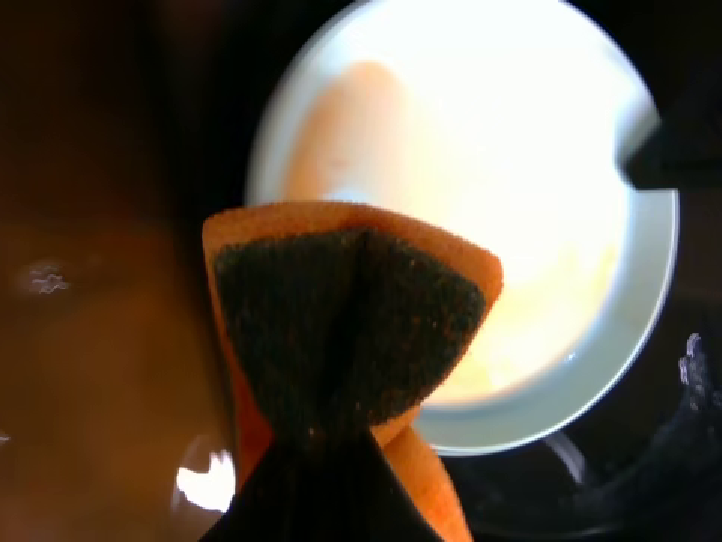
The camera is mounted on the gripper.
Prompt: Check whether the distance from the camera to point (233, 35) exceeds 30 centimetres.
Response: no

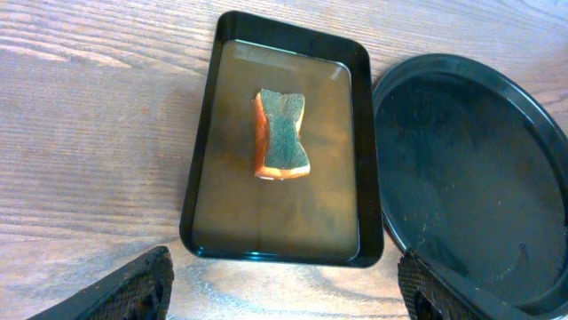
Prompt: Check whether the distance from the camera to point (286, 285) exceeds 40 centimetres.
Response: no

